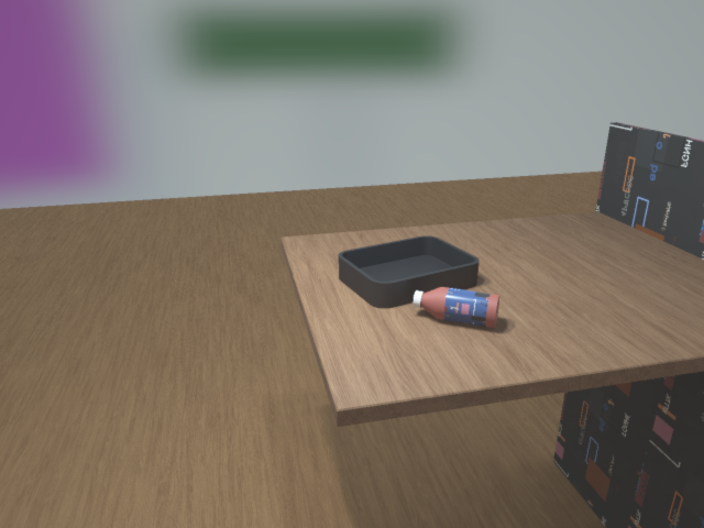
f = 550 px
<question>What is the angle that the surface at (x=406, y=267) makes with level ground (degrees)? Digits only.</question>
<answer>0</answer>
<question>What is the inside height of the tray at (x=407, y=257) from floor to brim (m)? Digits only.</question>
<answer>0.044</answer>
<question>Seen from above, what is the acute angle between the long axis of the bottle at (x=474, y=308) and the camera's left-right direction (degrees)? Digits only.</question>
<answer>20</answer>
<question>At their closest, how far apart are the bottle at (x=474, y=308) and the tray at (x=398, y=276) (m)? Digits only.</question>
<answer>0.028</answer>
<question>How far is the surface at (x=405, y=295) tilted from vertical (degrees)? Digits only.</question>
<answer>0</answer>
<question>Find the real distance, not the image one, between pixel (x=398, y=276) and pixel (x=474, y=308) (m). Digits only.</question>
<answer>0.243</answer>
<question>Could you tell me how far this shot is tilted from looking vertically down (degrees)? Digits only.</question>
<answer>68</answer>
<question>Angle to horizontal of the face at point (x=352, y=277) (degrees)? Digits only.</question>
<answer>90</answer>
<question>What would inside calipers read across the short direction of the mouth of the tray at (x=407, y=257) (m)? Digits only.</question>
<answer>0.174</answer>
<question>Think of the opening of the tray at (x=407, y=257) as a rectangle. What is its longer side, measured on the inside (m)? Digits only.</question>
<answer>0.233</answer>
